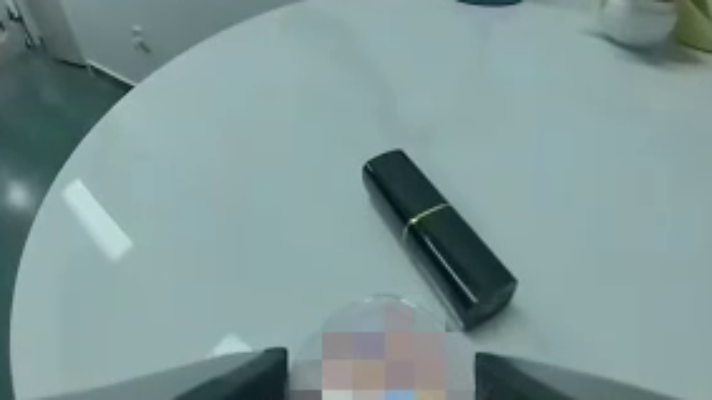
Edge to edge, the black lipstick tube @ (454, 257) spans 2.2 centimetres.
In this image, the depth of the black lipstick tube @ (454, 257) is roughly 12.0 centimetres.
